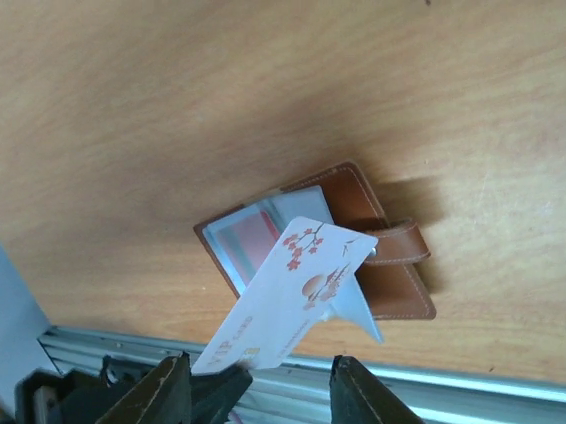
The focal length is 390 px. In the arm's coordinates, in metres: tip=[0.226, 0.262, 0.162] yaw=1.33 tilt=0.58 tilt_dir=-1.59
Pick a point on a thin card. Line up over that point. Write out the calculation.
Thin card: at (316, 255)
Going straight down, the gripper lands at: (419, 168)
Offset right in the image: about -0.017 m
Offset up in the image: about -0.010 m
Image right, in the arm's axes = (cos(yaw), sin(yaw)) = (cos(1.33), sin(1.33)) = (0.238, 0.971)
Image up, in the arm's axes = (-sin(yaw), cos(yaw)) = (-0.971, 0.238)
Move = offset right * image right + offset up * image up = -0.017 * (0.238, 0.971) + (-0.010) * (-0.971, 0.238) = (0.006, -0.019) m
New position = tip + move = (0.226, 0.262) + (0.006, -0.019) = (0.232, 0.243) m
Distance to move = sqrt(0.006^2 + (-0.019)^2) = 0.01992 m
Already lined up (within 0.02 m)? 0.01992 < 0.02, so yes
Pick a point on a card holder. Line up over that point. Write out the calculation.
Card holder: at (394, 290)
Going straight down, the gripper lands at: (419, 168)
Offset right in the image: about 0.004 m
Offset up in the image: about -0.068 m
Image right, in the arm's axes = (cos(yaw), sin(yaw)) = (cos(1.33), sin(1.33)) = (0.238, 0.971)
Image up, in the arm's axes = (-sin(yaw), cos(yaw)) = (-0.971, 0.238)
Move = offset right * image right + offset up * image up = 0.004 * (0.238, 0.971) + (-0.068) * (-0.971, 0.238) = (0.067, -0.012) m
New position = tip + move = (0.226, 0.262) + (0.067, -0.012) = (0.293, 0.250) m
Distance to move = sqrt(0.067^2 + (-0.012)^2) = 0.068 m
Already lined up (within 0.02 m)? 0.068 >= 0.02, so no
